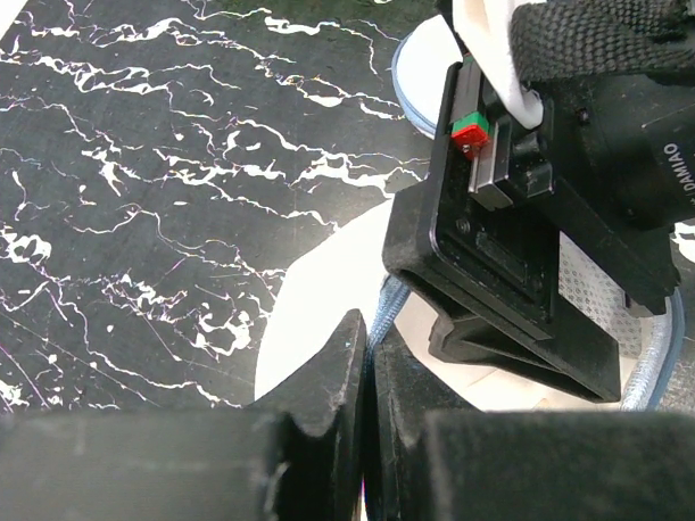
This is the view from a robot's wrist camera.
Tell me how far into the scene the spot at x=157, y=40 sits, measured from the camera. Tell me briefly.
43.7 cm from the camera.
Tell me how far into the scene the spot at x=195, y=374 sits, measured from the camera. Tell me briefly.
32.5 cm from the camera.
Tell me how far into the scene the spot at x=618, y=314 sits, measured from the camera. Tell me briefly.
16.3 cm from the camera.
Tell me how far into the scene the spot at x=2, y=16 sits, measured from the camera. Tell me briefly.
50.3 cm from the camera.
Tell me how far into the scene the spot at x=478, y=281 sits, measured from the camera. Tell me briefly.
10.9 cm from the camera.
